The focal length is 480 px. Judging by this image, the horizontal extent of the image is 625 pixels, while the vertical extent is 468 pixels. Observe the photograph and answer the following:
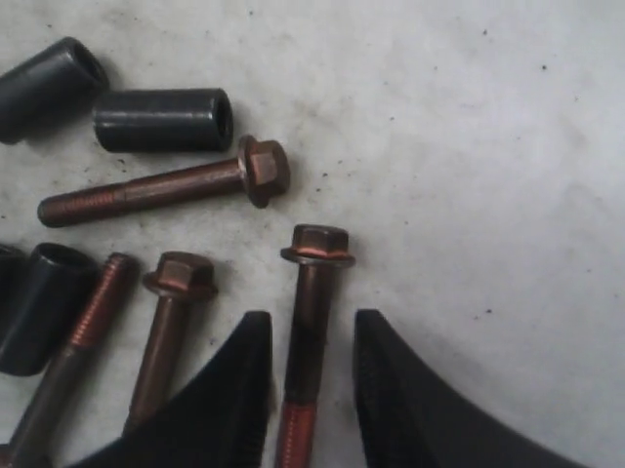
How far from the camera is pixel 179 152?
141 millimetres

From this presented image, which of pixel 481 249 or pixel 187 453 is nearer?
pixel 187 453

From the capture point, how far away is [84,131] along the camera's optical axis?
145 mm

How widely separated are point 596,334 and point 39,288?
14.8 centimetres

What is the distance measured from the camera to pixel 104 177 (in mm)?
144

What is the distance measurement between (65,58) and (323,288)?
0.093 meters

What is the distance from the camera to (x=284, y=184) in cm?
12.8

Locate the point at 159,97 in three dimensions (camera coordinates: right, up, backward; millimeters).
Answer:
(-41, 31, -129)

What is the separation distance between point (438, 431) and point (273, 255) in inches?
3.04

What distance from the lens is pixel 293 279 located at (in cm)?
13.6

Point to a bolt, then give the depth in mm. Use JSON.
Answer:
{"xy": [314, 292], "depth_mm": 125}

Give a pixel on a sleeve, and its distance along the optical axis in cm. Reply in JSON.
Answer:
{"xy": [161, 119], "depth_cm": 12.7}

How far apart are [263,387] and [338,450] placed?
0.047 m

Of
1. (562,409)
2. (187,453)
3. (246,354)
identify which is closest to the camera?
(187,453)

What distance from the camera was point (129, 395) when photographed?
0.140 metres

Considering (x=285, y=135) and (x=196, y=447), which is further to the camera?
(x=285, y=135)

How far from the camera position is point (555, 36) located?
0.131 m

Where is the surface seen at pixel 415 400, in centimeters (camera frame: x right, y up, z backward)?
(1.6, -3.0, -7.7)

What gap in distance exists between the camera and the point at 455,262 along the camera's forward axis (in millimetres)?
131
